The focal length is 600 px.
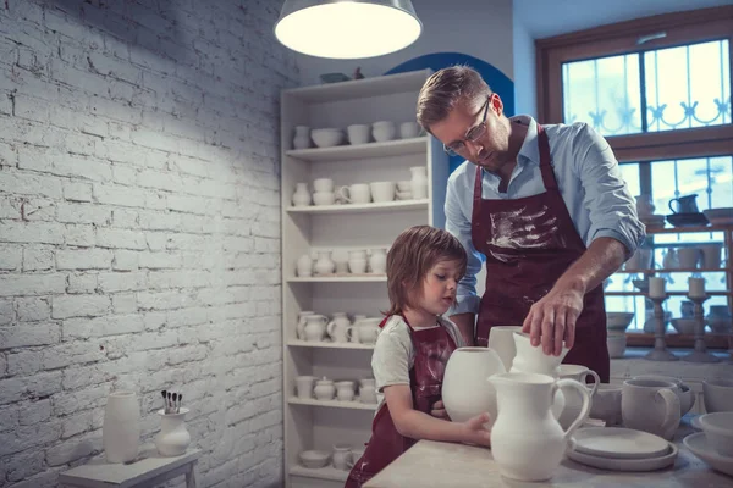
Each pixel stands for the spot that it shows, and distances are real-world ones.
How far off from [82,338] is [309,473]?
169cm

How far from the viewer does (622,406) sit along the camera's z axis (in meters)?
1.19

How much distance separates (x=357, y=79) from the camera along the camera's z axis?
3559mm

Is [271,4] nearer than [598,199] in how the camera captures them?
No

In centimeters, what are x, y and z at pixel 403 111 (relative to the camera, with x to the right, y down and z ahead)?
(23, -82, 370)

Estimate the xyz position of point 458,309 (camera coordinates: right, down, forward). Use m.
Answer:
(0.29, 0.21, 1.90)

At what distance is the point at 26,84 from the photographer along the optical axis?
7.25 feet

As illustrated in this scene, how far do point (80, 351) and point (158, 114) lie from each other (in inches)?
45.4

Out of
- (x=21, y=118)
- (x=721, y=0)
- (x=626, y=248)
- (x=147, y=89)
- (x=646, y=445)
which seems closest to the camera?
(x=646, y=445)

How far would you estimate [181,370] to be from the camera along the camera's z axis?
114 inches

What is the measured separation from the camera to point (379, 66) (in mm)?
3826

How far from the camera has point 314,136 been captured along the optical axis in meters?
3.64

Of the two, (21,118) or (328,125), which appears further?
(328,125)

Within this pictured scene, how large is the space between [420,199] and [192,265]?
50.3 inches

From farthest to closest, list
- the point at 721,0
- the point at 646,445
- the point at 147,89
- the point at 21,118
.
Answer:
the point at 721,0 > the point at 147,89 > the point at 21,118 > the point at 646,445

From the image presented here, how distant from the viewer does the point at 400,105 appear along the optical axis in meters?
3.71

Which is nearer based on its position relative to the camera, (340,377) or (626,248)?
(626,248)

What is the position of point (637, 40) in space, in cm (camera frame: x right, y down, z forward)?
(166, -125, 366)

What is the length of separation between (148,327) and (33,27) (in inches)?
51.6

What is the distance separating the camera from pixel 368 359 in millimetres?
3748

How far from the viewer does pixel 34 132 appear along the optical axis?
2.23 m

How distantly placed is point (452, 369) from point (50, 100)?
198 cm

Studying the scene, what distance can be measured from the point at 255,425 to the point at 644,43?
129 inches
